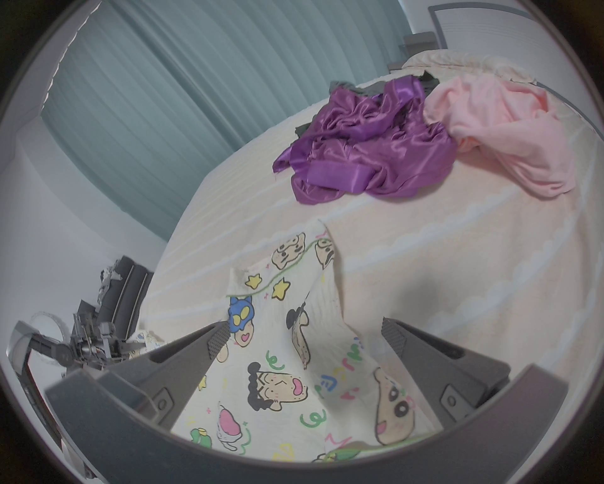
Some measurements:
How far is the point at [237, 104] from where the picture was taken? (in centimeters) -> approximately 91.0 centimeters
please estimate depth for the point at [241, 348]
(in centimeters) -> approximately 14.2 centimeters
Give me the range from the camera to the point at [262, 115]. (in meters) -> approximately 1.004 meters
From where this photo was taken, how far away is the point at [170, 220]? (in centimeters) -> approximately 159.0 centimeters
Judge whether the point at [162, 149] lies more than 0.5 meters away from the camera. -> yes
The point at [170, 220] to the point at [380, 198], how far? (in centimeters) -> approximately 218.1 centimeters
